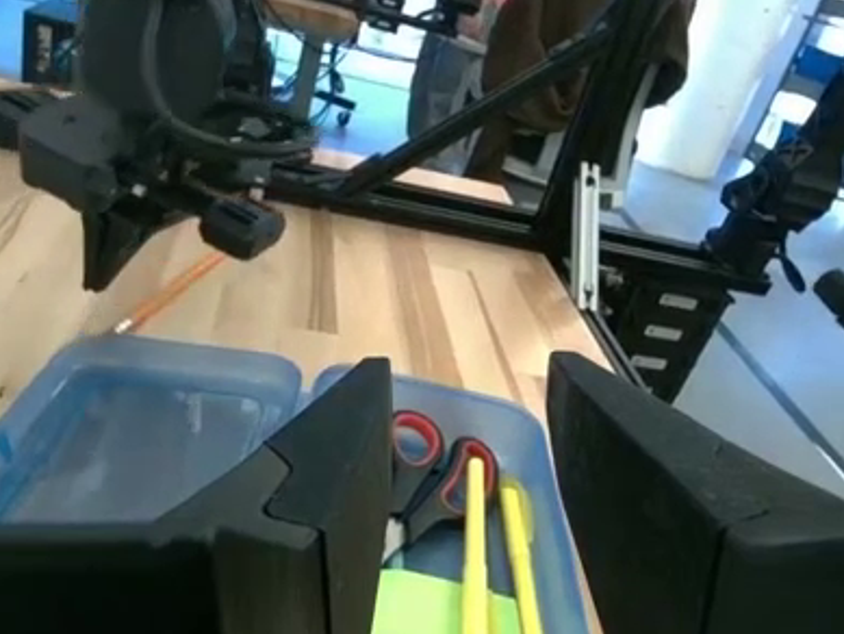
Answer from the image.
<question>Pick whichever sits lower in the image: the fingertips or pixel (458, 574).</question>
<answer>Pixel (458, 574) is lower in the image.</answer>
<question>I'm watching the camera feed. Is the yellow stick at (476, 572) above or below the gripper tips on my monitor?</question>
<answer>In the photo, the yellow stick at (476, 572) is below the gripper tips.</answer>
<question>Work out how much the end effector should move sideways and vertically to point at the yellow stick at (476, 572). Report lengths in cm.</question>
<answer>About 2.4 cm to the right and 19.9 cm down.</answer>
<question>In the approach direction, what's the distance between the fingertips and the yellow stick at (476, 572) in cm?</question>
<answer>17.0 cm.</answer>
